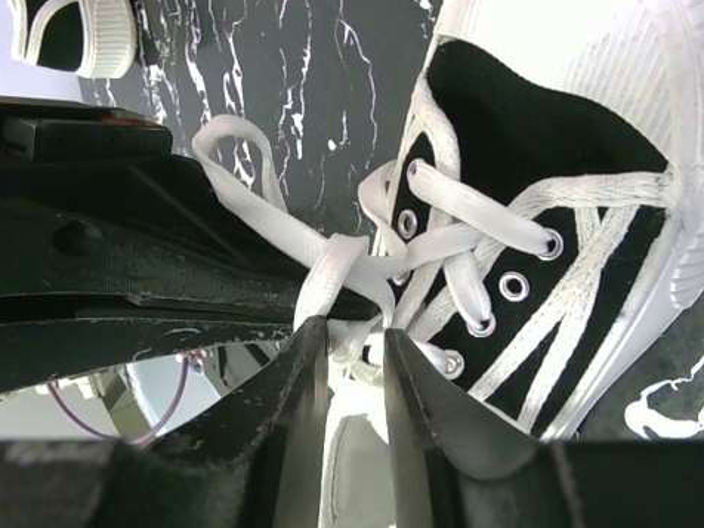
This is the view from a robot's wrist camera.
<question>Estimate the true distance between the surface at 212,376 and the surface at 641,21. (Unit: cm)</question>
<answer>54.8</answer>
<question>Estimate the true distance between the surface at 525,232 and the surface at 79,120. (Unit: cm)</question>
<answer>12.0</answer>
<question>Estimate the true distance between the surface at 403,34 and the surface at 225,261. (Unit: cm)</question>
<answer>13.2</answer>
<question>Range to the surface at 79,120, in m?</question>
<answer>0.151</answer>
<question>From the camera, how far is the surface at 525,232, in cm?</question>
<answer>15.0</answer>
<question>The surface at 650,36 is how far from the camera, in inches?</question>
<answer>4.8</answer>
